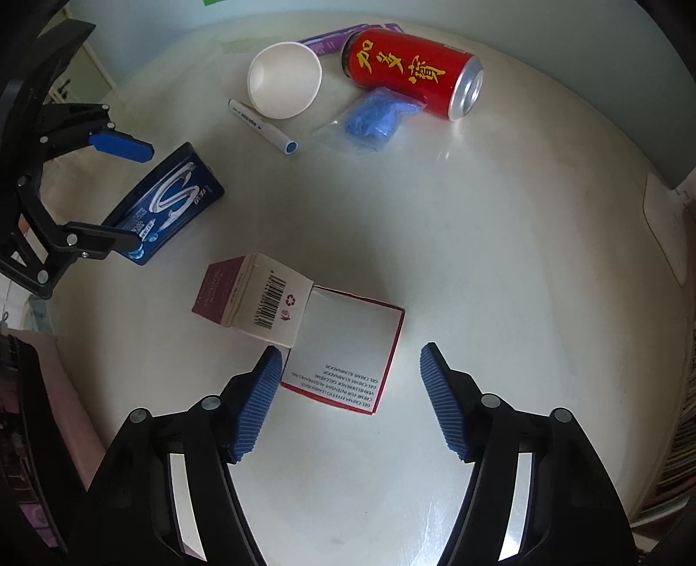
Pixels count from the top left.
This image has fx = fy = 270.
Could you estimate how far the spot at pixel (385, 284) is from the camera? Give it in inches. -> About 5.7 inches
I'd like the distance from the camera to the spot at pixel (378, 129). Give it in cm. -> About 16.2 centimeters
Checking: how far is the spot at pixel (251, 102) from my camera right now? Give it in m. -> About 0.160 meters
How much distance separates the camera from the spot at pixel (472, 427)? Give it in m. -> About 0.065 meters
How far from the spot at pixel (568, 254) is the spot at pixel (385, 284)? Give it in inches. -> About 5.4 inches
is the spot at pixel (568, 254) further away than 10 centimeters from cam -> Yes
